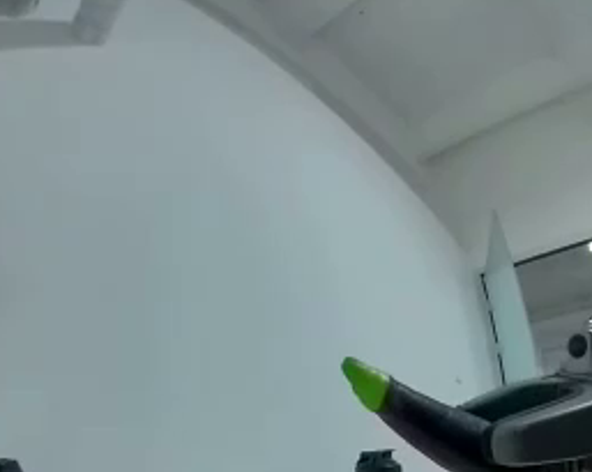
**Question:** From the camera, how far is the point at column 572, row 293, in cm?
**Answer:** 284.7

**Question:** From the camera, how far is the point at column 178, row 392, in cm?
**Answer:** 53.4

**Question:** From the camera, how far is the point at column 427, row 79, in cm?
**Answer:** 280.1

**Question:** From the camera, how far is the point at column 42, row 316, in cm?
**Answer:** 43.8

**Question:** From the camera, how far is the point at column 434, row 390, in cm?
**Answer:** 136.0

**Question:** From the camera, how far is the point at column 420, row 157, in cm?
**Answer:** 335.0

